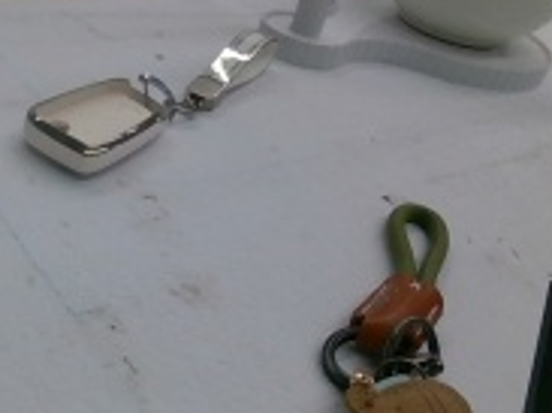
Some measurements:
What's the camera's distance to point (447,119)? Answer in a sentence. The depth is 0.417 meters.
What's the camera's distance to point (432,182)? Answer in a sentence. The depth is 0.342 meters.
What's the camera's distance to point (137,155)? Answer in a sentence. The depth is 0.279 meters.
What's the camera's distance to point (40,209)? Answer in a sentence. The depth is 0.228 meters.
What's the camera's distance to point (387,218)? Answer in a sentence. The depth is 0.298 meters.
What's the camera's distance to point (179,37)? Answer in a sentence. The depth is 0.409 meters.
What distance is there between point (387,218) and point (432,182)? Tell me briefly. Straight line: 0.054 meters.
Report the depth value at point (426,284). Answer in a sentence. It's 0.239 meters away.
